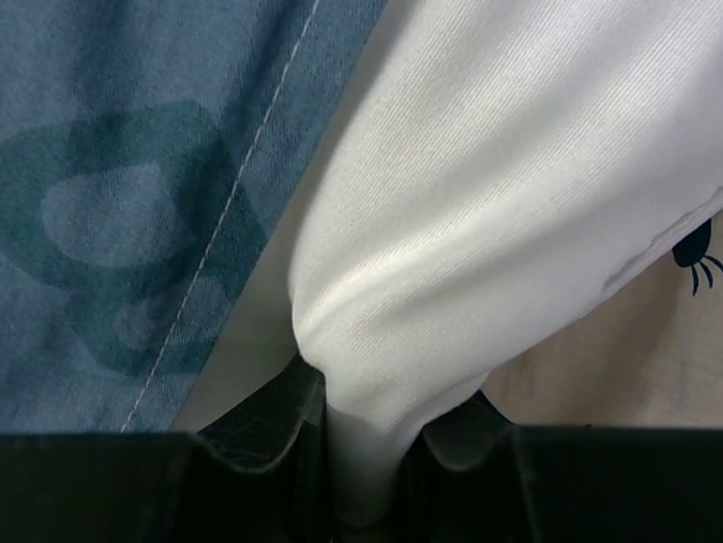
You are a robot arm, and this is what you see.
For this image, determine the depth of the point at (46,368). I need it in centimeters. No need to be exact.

14 cm

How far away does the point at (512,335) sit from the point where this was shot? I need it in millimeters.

106 mm

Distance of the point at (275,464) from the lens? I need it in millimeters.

57 mm

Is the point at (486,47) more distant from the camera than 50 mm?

yes

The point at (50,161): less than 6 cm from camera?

no

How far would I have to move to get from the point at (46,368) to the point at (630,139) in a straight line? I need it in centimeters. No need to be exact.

14 cm

